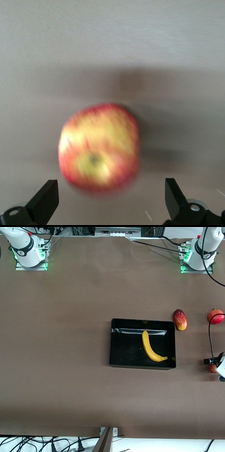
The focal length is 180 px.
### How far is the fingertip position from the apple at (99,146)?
5.2 cm

